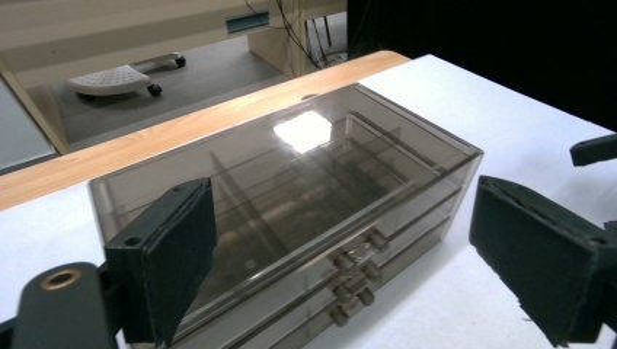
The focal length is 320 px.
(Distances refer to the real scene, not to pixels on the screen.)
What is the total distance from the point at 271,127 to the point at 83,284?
0.673ft

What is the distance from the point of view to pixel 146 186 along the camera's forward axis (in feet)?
0.657

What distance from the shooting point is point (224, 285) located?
0.149 meters

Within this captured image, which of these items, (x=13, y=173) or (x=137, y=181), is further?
(x=13, y=173)

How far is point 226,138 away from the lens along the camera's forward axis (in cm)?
24.2

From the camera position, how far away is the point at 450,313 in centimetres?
24.1

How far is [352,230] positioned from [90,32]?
1.311m

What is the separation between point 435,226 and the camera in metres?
0.253

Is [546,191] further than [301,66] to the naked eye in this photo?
No

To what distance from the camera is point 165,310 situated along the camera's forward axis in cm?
7.0

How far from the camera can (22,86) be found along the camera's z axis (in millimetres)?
1057

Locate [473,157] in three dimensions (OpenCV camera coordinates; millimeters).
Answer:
(114, -12, 217)

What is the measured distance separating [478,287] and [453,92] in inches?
12.81

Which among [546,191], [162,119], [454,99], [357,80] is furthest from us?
[162,119]

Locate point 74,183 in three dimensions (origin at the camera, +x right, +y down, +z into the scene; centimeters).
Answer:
(-27.3, 1.1, 36.5)

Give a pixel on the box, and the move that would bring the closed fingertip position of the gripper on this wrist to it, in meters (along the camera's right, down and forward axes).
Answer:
(290,211), offset (-0.021, 0.014, 0.074)

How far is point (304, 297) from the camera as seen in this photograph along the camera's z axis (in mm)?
181

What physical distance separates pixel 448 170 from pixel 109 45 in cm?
132.7
